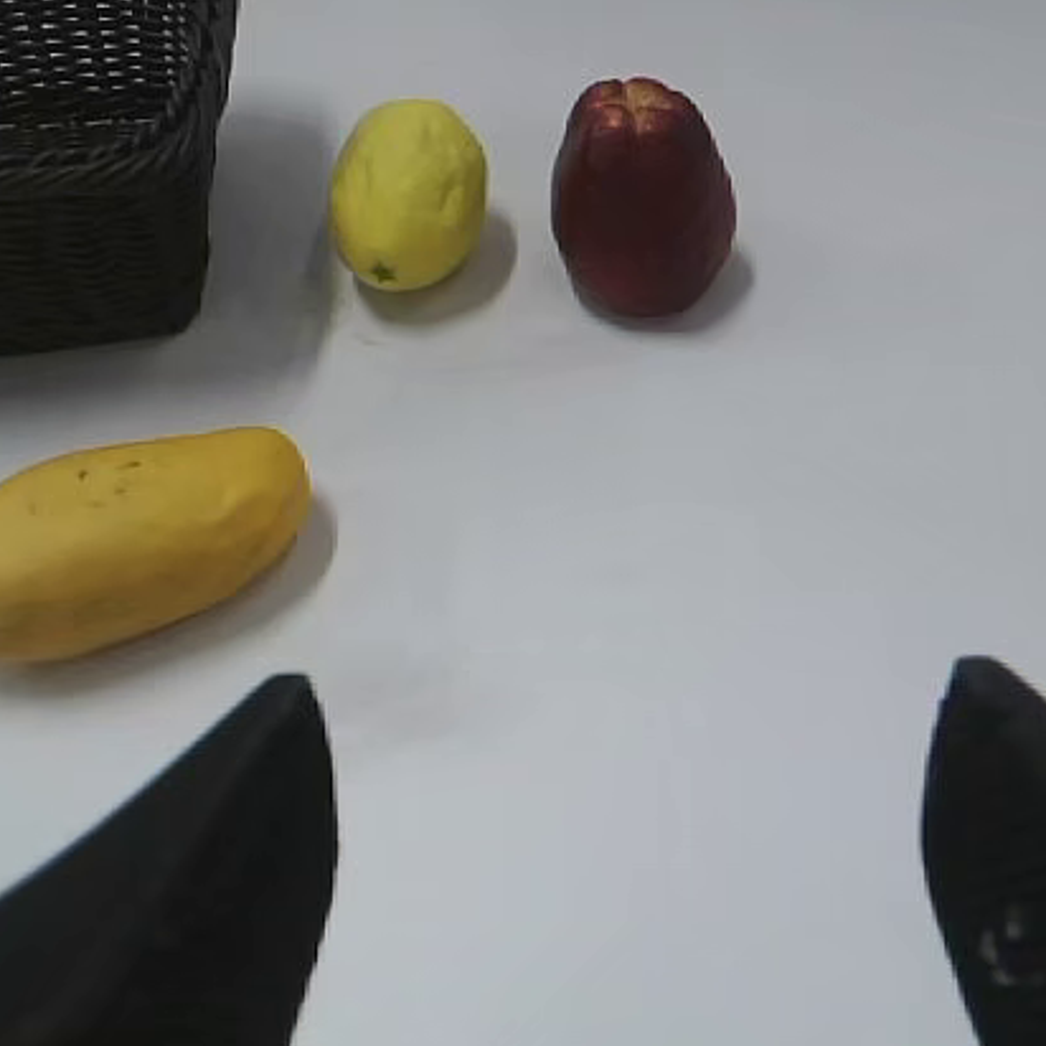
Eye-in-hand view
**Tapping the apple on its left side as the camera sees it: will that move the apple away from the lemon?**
yes

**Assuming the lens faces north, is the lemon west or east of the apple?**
west

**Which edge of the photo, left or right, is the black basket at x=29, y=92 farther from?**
right

